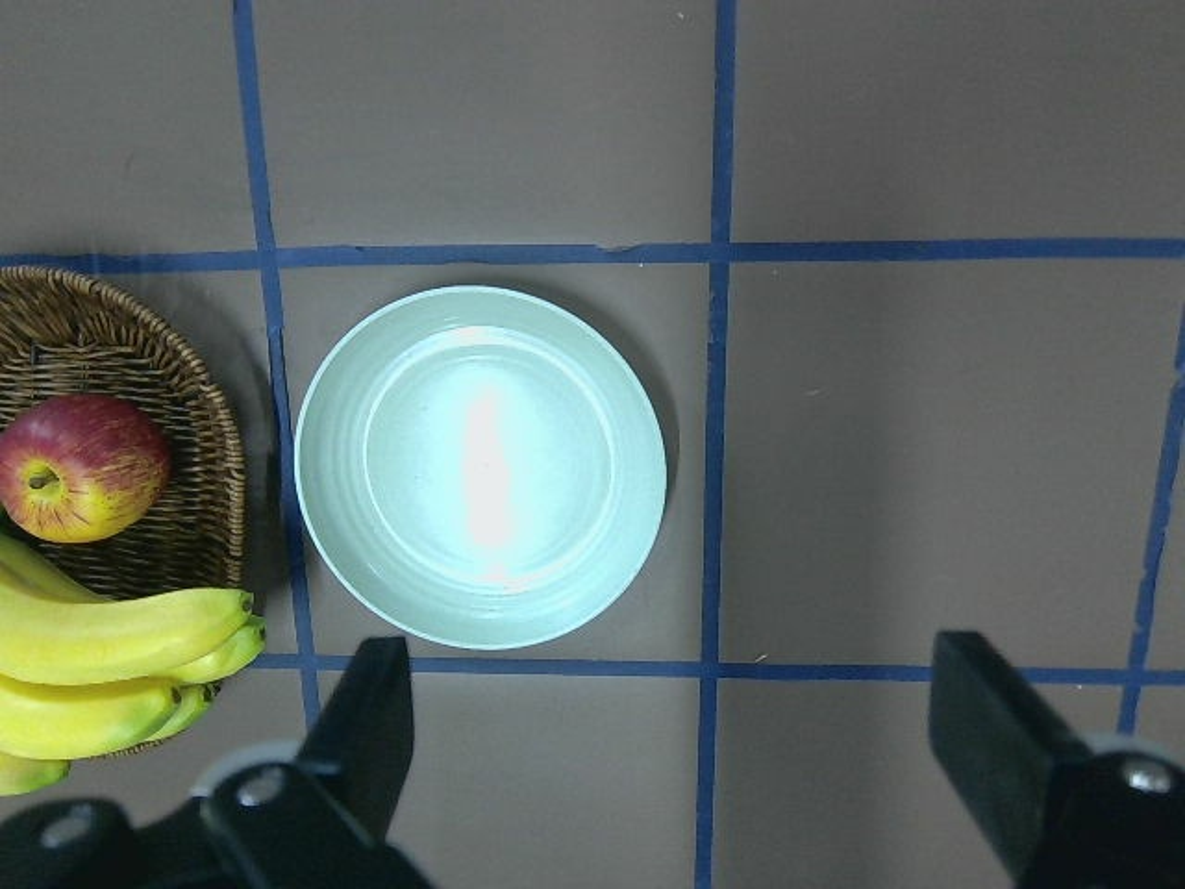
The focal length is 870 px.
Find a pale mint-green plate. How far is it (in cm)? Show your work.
Position in the image: (482, 462)
Endpoints: (297, 467), (665, 467)
Size in the image = 665 − 297 = 368 px
Actual size ≈ 19.5 cm
Distance = focal length × actual size ÷ size in the image = 870 × 19.5 ÷ 368 = 46.1 cm
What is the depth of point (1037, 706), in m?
0.118
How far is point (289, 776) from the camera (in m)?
0.101
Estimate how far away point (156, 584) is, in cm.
50.0
